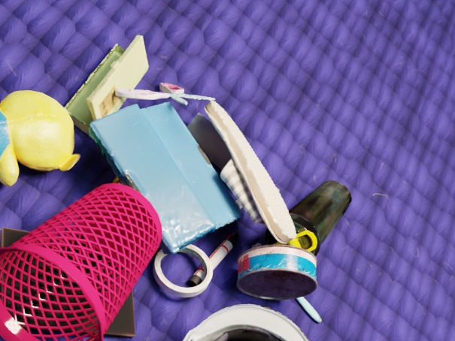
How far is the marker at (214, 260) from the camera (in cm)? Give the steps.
Edges: (237, 234), (187, 286)
True size across the line of sight: about 12.1 cm
Size in pixels = sqrt((237 - 187)^2 + (286 - 234)^2) = 72 px
Focal length: about 690 px
Distance = focal length * true size / size in pixels = 690 * 12.1 / 72 = 116.0 cm
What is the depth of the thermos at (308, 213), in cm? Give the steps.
Edges: (270, 244), (336, 181)
True size across the line of sight: about 16.1 cm
Size in pixels = sqrt((336 - 270)^2 + (244 - 181)^2) = 91 px
Distance = focal length * true size / size in pixels = 690 * 16.1 / 91 = 122.1 cm
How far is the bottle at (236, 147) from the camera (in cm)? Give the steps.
Edges: (209, 101), (279, 201)
True size across the line of sight: about 21.5 cm
Size in pixels = sqrt((279 - 209)^2 + (201 - 101)^2) = 122 px
Distance = focal length * true size / size in pixels = 690 * 21.5 / 122 = 121.6 cm
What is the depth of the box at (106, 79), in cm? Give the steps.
Edges: (143, 37), (74, 124)
True size across the line of sight: about 18.5 cm
Size in pixels = sqrt((143 - 74)^2 + (124 - 37)^2) = 111 px
Distance = focal length * true size / size in pixels = 690 * 18.5 / 111 = 115.0 cm
